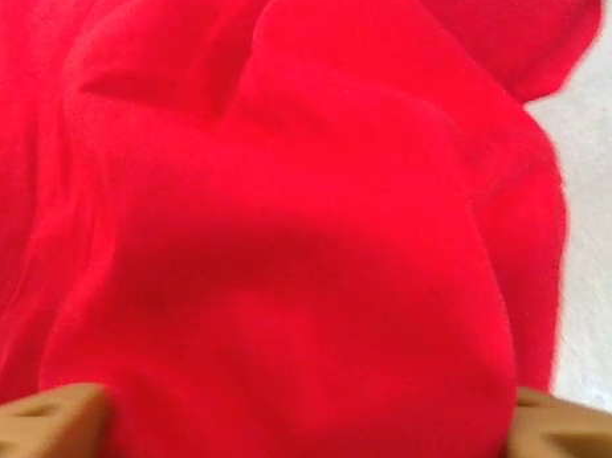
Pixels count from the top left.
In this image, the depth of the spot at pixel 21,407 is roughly seventy-nine millimetres.
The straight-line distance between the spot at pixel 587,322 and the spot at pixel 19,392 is one hundred sixty-six millimetres.
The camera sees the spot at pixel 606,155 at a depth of one hundred seventy-five millimetres.
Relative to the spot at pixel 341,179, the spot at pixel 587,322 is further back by seventy-six millimetres.
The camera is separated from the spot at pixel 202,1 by one hundred thirty millimetres.
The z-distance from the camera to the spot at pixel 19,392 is one hundred thirty-one millimetres.
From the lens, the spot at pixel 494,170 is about ninety-nine millimetres away.
